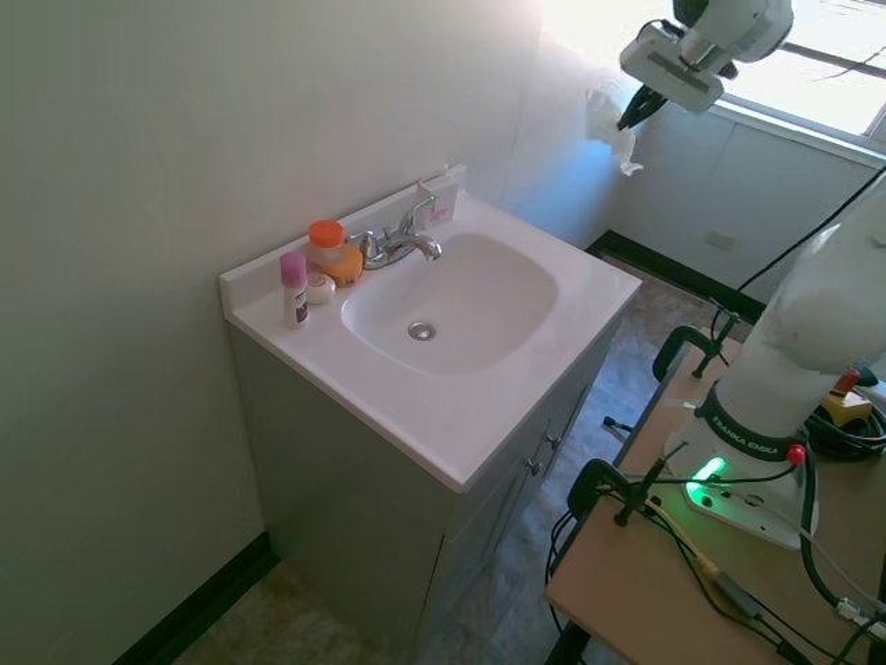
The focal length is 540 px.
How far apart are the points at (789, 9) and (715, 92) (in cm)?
20.5
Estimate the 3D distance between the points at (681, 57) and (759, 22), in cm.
16.2
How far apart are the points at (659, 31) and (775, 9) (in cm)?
18.2
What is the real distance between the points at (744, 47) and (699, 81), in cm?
17.0
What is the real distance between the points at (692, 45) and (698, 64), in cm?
3.3
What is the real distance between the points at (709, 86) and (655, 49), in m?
0.136
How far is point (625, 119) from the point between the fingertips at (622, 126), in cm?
2.3
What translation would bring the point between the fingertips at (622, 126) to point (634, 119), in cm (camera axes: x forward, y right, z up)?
-2.7, 1.5, 0.3
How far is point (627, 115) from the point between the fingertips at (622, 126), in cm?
3.2
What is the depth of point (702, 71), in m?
0.929
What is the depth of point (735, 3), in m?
0.744
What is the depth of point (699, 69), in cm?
92.7
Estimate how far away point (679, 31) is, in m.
0.891
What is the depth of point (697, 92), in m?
0.964
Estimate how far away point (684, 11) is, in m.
0.769
